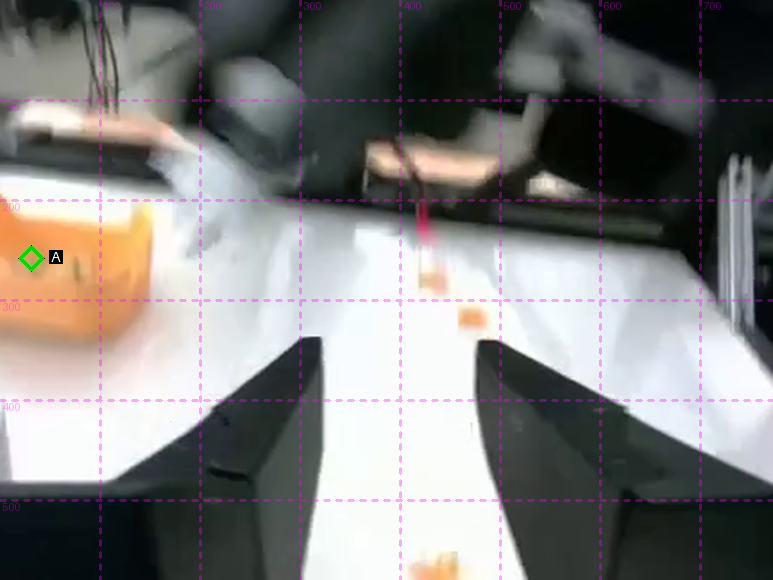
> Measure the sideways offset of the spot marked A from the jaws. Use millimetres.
left by 258 mm
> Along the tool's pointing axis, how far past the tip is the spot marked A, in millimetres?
approx. 325 mm
